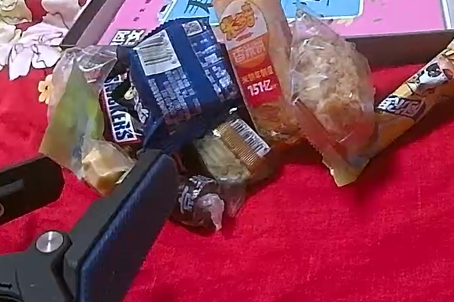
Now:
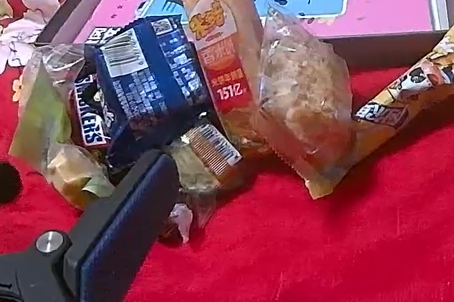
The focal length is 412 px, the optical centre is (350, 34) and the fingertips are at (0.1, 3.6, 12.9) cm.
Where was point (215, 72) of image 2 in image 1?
[246, 70]
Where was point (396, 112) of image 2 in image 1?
[415, 104]
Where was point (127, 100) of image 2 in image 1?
[163, 97]
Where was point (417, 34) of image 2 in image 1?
[432, 33]
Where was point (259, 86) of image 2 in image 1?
[290, 81]
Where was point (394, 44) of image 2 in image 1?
[410, 42]
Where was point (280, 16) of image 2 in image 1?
[307, 17]
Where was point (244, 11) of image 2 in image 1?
[273, 12]
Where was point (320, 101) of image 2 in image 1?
[348, 93]
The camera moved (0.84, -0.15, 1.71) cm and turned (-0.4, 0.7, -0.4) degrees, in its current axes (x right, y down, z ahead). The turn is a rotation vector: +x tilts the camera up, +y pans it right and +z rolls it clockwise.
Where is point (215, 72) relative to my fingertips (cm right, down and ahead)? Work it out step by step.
In image 1: (246, 70)
Lens distortion: too large to triangulate
Depth ≈ 19.6 cm
Right of the camera ≈ -6.7 cm
Down from the camera ≈ 1.9 cm
Offset = (right, down, depth) − fingertips = (-6.7, 1.9, 19.6) − (0.1, 3.6, 12.9) = (-6.8, -1.7, 6.7) cm
If I closed now, would that point be between the fingertips? no
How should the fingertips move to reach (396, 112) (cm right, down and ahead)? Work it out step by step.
In image 1: (415, 104)
Lens distortion: small
Corrected for the turn = (415, 104) rotated by (0.4, -0.7, 0.4) degrees = (409, 101)
Disparity in x = 409 − 396 = 13 px
Pixels from centre = 409 − 350 = 59 px
Depth = (focal length × move right − pixels from centre × move ahead) / disparity = (412 × 0.84 − 59 × 1.71) / 13 = (346.08 − 100.89) / 13 = 245.19 / 13 = 18.9 cm
Right of the camera = (x − centre x) × depth / focal length = (396 − 350) × 18.9 / 412 = 2.1 cm
Down from the camera = (y − centre y) × depth / focal length = (112 − 34) × 18.9 / 412 = 3.6 cm
Offset = (right, down, depth) − fingertips = (2.1, 3.6, 18.9) − (0.1, 3.6, 12.9) = (2.0, 0.0, 6.0) cm
If I closed now, would that point be between the fingertips? no
